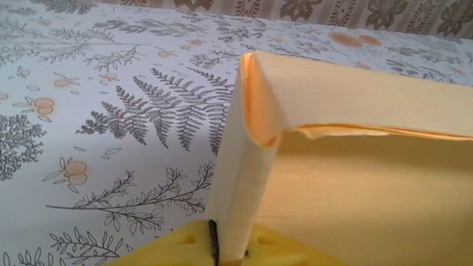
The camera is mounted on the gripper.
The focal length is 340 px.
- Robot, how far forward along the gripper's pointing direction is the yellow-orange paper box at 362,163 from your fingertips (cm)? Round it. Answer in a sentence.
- In the gripper's forward direction, the gap from the tips to the yellow-orange paper box at 362,163 measures 3 centimetres.
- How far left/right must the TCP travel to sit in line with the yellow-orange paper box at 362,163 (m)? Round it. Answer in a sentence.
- With respect to the gripper tips, the lateral displacement of the yellow-orange paper box at 362,163 is 0.05 metres to the right.
